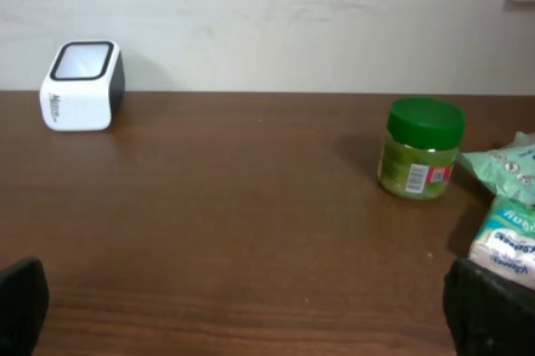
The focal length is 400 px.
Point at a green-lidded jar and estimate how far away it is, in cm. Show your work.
Pixel: (427, 120)
Edges: (409, 198), (432, 99)
Apparent size = √((432 - 409)² + (198 - 99)²) = 102 px
True size ≈ 9.8 cm
Depth = focal length × true size / apparent size = 400 × 9.8 / 102 = 38.4 cm
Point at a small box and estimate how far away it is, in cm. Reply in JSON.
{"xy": [83, 86], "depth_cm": 50.3}
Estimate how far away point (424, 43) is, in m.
0.581
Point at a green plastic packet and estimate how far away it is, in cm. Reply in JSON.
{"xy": [529, 171], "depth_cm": 36.6}
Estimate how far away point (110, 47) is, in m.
0.566
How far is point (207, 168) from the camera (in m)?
0.448
